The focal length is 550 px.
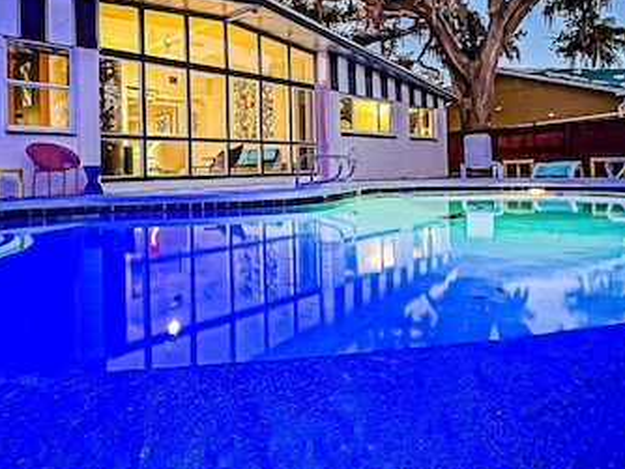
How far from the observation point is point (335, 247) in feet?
15.7

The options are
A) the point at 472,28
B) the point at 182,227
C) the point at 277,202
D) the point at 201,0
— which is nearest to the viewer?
the point at 182,227

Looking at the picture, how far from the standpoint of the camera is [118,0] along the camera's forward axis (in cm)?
828

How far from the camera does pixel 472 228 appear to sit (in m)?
5.98

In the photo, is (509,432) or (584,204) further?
(584,204)

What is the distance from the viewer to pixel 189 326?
247 cm

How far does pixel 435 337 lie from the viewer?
2.46m

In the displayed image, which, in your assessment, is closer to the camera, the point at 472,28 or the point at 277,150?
the point at 277,150

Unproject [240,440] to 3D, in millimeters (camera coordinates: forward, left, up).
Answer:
(988, 132, -349)

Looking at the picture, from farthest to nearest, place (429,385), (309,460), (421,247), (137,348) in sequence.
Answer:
1. (421,247)
2. (137,348)
3. (429,385)
4. (309,460)

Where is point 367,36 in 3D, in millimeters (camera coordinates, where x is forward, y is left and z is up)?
(18784, -1794, 6790)

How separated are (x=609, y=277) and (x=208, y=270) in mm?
2409

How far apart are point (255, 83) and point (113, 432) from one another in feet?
34.7

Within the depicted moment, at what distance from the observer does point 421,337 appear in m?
2.45

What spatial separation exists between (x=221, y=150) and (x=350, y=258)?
7.43m

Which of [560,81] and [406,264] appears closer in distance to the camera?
[406,264]

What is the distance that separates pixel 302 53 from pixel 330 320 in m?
10.6

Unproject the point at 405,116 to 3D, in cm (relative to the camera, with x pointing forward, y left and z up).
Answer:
(1605, -249, 339)

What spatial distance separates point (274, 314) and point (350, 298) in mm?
551

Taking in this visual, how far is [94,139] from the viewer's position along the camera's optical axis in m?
8.04

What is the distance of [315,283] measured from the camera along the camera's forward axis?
3.44 meters

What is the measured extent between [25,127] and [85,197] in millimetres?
1563

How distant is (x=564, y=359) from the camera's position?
1.38 m
